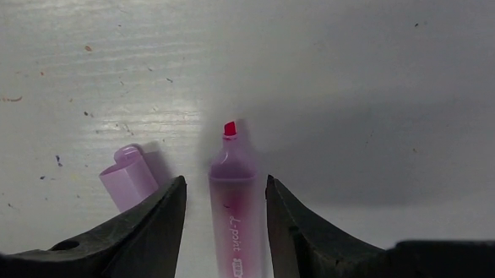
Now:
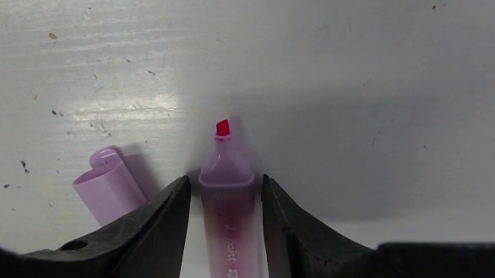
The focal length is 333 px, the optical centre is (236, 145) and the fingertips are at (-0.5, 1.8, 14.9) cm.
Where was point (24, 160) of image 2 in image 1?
[59, 155]
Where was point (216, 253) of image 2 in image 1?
[222, 243]
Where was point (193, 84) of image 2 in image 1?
[205, 91]
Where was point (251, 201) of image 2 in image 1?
[255, 195]
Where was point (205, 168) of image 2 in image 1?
[214, 164]
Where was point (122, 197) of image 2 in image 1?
[141, 189]
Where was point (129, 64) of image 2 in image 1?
[151, 73]
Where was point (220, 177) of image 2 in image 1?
[226, 172]
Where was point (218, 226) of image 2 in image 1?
[224, 218]
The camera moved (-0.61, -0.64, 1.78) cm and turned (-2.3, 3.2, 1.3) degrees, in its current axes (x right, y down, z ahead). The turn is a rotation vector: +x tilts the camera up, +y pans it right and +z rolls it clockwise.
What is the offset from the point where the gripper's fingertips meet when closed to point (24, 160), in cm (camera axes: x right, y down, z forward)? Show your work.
In image 1: (59, 155)
Lens distortion: small
With the camera's turn undone = (59, 155) rotated by (2.3, -3.2, -1.3) degrees = (35, 146)
Shift in y = 146 - 160 = -14 px
Pixels from centre = 146 - 145 = 1 px
Depth = (focal length * move down - pixels from centre * move ahead) / shift = (333 * (-0.64) - 1 * 1.78) / (-14) = (-213.12 - 1.78) / (-14) = -214.9 / (-14) = 15.3 cm
Right of the camera = (x - centre x) * depth / focal length = (24 - 236) * 15.3 / 333 = -9.7 cm
Down from the camera = (y - centre y) * depth / focal length = (160 - 145) * 15.3 / 333 = 0.7 cm
Offset = (right, down, depth) - fingertips = (-9.7, 0.7, 15.3) - (-0.5, 1.8, 14.9) = (-9.2, -1.1, 0.4) cm
Between the fingers? no
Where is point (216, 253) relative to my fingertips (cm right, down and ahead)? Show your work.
In image 1: (222, 243)
Lens distortion: small
With the camera's turn undone = (222, 243) rotated by (2.3, -3.2, -1.3) degrees = (206, 229)
Shift in y = 229 - 253 = -24 px
Pixels from centre = 229 - 145 = 84 px
Depth = (focal length * move down - pixels from centre * move ahead) / shift = (333 * (-0.64) - 84 * 1.78) / (-24) = (-213.12 - 149.52) / (-24) = -362.64 / (-24) = 15.1 cm
Right of the camera = (x - centre x) * depth / focal length = (216 - 236) * 15.1 / 333 = -0.9 cm
Down from the camera = (y - centre y) * depth / focal length = (253 - 145) * 15.1 / 333 = 4.9 cm
Offset = (right, down, depth) - fingertips = (-0.9, 4.9, 15.1) - (-0.5, 1.8, 14.9) = (-0.4, 3.1, 0.2) cm
Between the fingers? no
